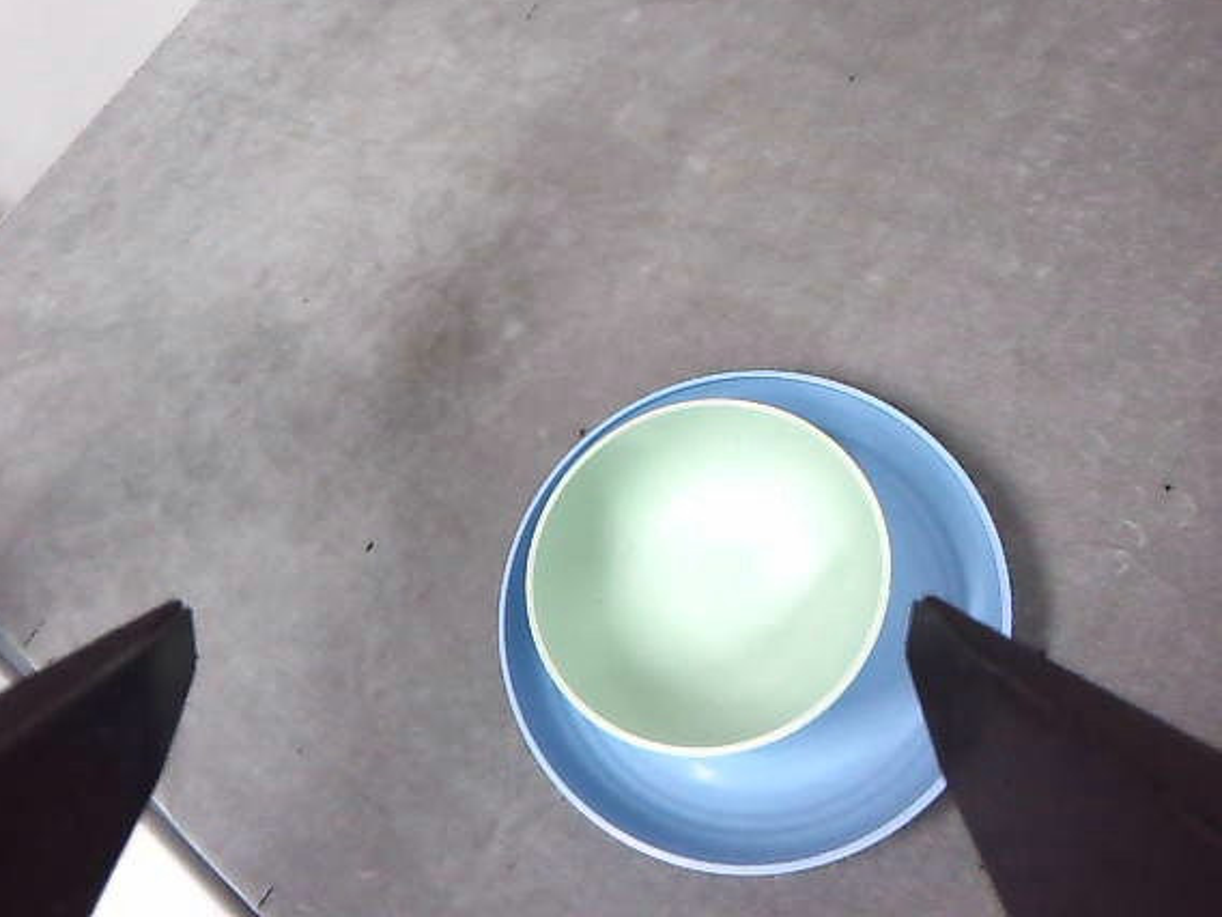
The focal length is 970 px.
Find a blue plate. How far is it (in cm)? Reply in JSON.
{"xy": [794, 803], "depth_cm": 35.5}
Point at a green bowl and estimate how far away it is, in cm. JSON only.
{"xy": [708, 584], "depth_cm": 40.7}
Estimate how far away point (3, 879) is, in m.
0.088
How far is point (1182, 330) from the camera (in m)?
0.392
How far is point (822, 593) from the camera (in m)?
0.392
